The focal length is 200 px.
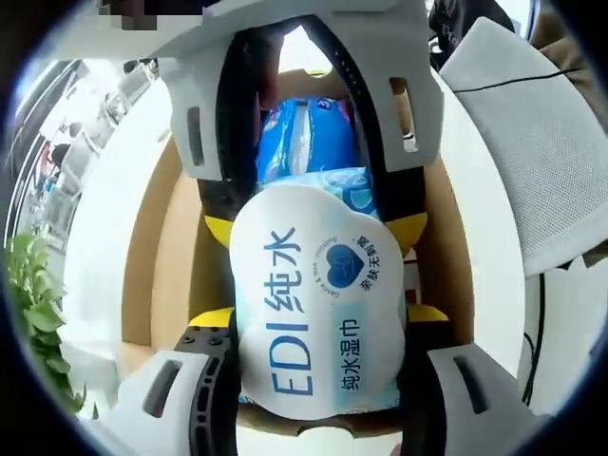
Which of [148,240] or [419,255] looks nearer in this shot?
[419,255]

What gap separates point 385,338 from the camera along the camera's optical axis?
0.218 feet

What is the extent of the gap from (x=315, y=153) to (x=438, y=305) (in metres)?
0.14

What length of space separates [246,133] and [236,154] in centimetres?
1.0

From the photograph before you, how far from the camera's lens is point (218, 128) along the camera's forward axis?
0.208 ft

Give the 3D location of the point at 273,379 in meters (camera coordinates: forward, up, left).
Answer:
(0.063, -0.065, 0.016)

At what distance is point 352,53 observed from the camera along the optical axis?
4.2cm

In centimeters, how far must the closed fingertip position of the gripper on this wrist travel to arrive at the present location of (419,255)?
9.2

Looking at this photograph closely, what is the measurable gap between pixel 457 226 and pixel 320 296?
0.293ft

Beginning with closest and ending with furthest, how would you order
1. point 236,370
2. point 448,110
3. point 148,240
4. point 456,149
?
1. point 236,370
2. point 148,240
3. point 456,149
4. point 448,110

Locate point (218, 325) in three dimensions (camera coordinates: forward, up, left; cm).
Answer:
(7.8, -4.9, 4.4)

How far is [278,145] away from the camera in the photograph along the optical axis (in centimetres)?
15.9

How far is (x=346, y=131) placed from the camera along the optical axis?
17.1 centimetres

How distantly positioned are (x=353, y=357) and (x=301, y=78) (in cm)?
23.1

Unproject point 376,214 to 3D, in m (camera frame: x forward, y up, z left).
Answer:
(0.084, 0.003, -0.028)

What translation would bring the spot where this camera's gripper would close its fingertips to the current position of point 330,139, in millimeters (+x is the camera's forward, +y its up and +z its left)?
(38, 121, -18)

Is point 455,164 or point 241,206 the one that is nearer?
point 241,206

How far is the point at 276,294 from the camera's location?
7.4 cm

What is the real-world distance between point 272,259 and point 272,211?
0.02 metres

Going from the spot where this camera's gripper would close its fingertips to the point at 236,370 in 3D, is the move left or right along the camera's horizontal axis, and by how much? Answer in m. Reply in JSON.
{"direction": "left", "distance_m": 0.029}

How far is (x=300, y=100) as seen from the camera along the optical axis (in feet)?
0.60

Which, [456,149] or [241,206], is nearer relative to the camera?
[241,206]

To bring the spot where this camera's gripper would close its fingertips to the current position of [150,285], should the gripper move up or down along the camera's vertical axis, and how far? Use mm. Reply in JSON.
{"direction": "down", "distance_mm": 27}

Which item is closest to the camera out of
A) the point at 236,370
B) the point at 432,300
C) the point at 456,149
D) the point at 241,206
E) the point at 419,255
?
the point at 236,370

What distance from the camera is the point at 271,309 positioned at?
7.3 centimetres

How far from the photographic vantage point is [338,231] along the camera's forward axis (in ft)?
0.26
